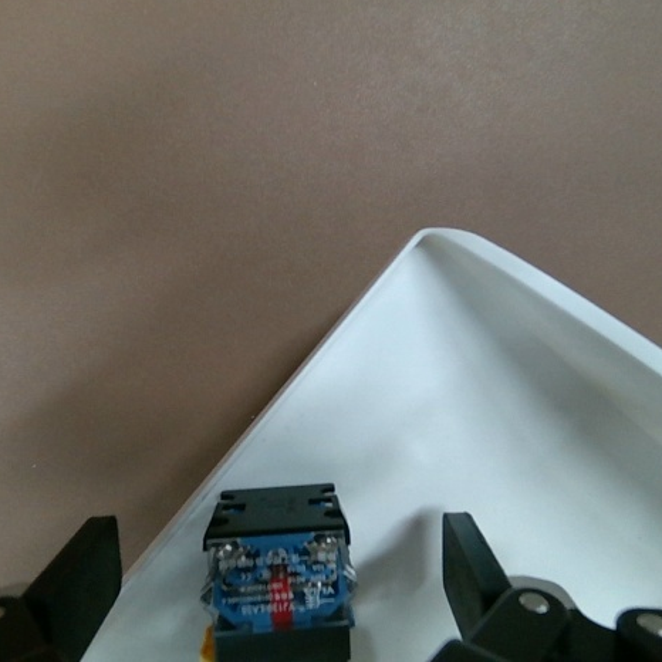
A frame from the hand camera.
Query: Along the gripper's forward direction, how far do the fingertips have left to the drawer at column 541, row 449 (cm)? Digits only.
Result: 1.2
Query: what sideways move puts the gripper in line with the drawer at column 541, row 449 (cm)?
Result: right 8.2
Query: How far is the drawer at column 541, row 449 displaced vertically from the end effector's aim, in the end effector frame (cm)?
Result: up 1.8
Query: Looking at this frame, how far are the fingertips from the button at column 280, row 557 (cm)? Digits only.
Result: 3.4
